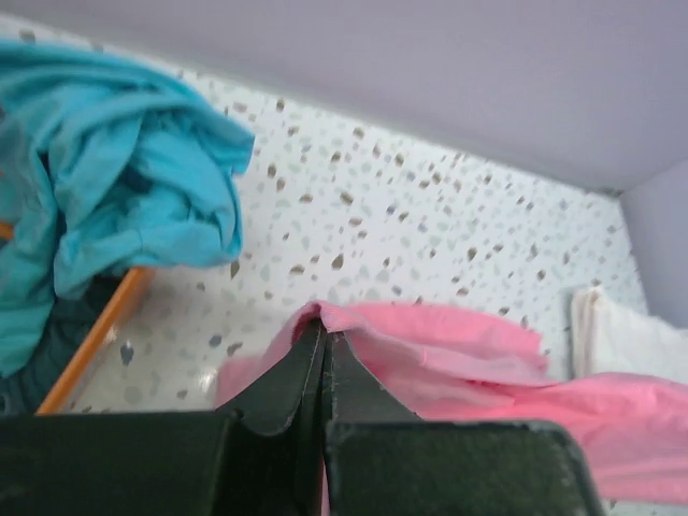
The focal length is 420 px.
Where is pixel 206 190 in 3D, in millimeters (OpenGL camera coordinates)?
(-115, 56, -333)

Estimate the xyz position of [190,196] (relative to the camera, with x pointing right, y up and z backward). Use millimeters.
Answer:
(-126, 51, -328)

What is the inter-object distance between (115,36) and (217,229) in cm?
41.6

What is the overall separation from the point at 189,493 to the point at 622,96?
2.660 feet

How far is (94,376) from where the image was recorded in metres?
0.411

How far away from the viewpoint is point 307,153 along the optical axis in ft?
2.008

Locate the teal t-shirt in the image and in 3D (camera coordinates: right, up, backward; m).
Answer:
[97, 183], at (-0.185, 0.057, -0.303)

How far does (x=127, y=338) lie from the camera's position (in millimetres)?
435

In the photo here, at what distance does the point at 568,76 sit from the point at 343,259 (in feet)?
1.427

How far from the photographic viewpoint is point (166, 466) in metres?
0.031

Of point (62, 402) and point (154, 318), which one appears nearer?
point (62, 402)

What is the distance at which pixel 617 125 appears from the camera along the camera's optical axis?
2.329ft

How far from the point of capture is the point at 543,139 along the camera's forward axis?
0.745 metres

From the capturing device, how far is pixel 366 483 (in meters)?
0.030

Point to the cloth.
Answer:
[452,366]

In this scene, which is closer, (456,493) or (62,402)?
(456,493)

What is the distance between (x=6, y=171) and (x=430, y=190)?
0.534 metres

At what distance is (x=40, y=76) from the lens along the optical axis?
30.4 cm

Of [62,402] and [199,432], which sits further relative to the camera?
[62,402]
